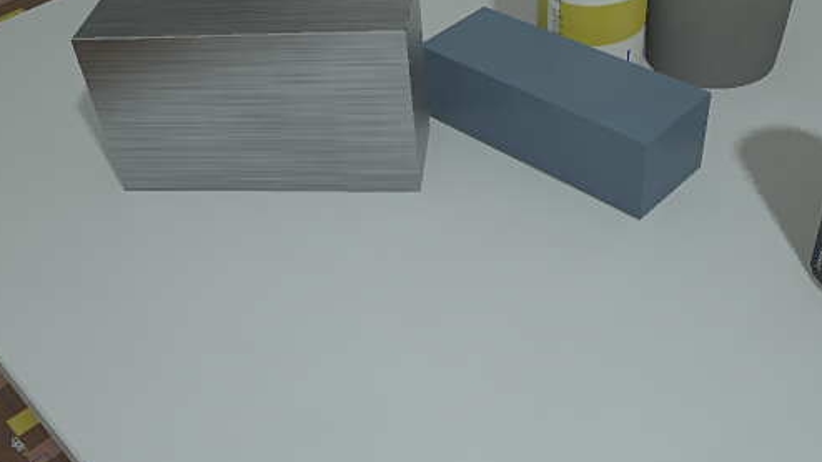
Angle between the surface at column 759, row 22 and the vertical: 2 deg
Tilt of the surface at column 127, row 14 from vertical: 90 deg
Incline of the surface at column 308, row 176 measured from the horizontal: 90 deg
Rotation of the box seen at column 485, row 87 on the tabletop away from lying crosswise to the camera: 45 deg
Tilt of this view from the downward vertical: 48 deg
